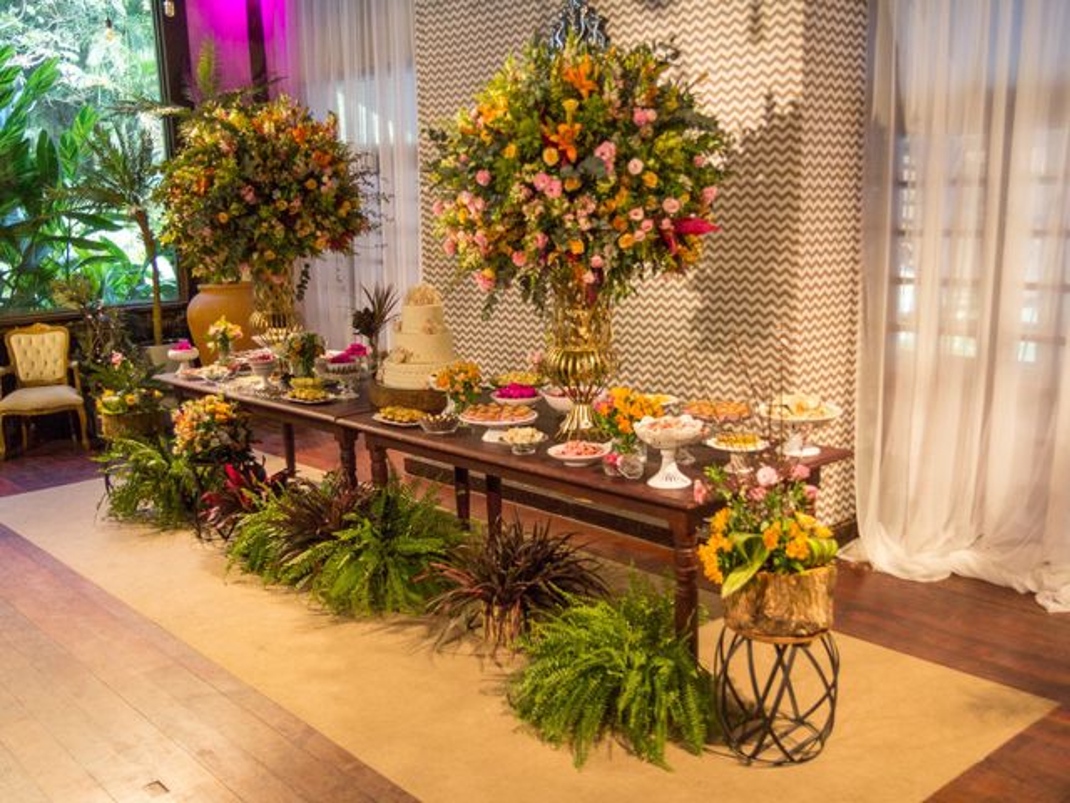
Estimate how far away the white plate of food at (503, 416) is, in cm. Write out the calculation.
Endpoints: (458, 415), (538, 415)
Physical size: about 34.0 cm
Size in pixels = 538 - 458 = 80 px
Focal length: about 1050 px
Distance = focal length * physical size / size in pixels = 1050 * 34.0 / 80 = 446.2 cm
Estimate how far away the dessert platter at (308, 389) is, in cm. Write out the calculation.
Endpoints: (285, 393), (331, 393)
Physical size: about 23.9 cm
Size in pixels = 331 - 285 = 46 px
Distance = focal length * physical size / size in pixels = 1050 * 23.9 / 46 = 545.5 cm
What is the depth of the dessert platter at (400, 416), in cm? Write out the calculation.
Endpoints: (375, 413), (423, 419)
Physical size: about 22.3 cm
Size in pixels = sqrt((423 - 375)^2 + (419 - 413)^2) = 48 px
Distance = focal length * physical size / size in pixels = 1050 * 22.3 / 48 = 487.8 cm
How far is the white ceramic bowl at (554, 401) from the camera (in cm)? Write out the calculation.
Endpoints: (543, 388), (568, 412)
Physical size: about 15.2 cm
Size in pixels = sqrt((568 - 543)^2 + (412 - 388)^2) = 35 px
Distance = focal length * physical size / size in pixels = 1050 * 15.2 / 35 = 456.0 cm
